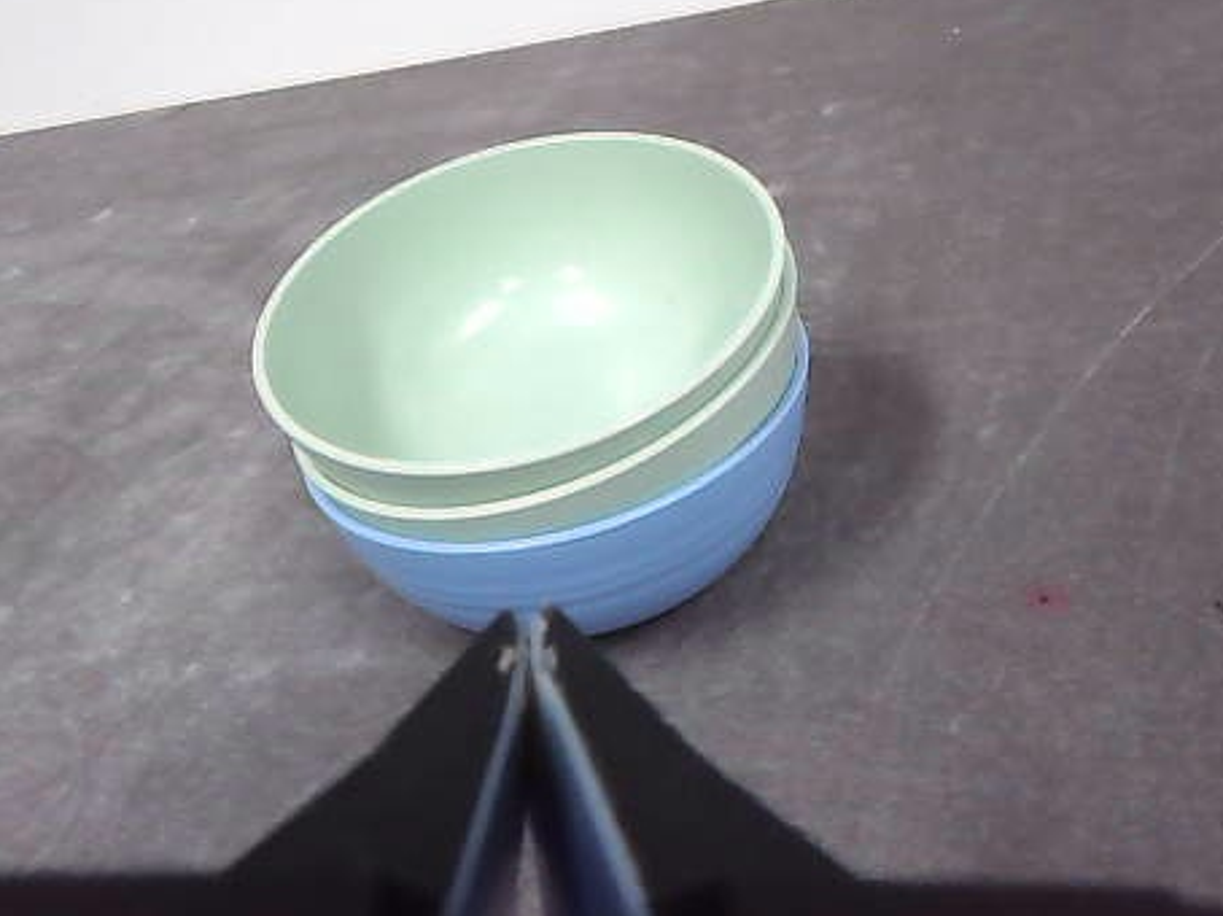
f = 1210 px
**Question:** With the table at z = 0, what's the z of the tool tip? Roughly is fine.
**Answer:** I'd estimate 13 cm.

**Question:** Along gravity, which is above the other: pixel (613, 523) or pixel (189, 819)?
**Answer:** Pixel (613, 523) is higher.

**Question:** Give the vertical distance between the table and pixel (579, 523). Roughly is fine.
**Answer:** Its height is 6 cm.

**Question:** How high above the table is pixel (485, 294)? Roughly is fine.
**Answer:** Its height is 5 cm.

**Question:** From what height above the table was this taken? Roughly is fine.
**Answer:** The camera is at 22 cm.

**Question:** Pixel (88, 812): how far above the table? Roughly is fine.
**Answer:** Its height is 0 cm.

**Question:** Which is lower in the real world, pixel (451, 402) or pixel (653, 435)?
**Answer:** It's pixel (451, 402).

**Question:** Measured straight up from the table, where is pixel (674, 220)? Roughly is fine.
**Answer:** Its height is 7 cm.

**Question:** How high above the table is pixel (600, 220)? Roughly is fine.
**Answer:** Its height is 7 cm.

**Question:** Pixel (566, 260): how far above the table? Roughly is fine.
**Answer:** Its height is 6 cm.

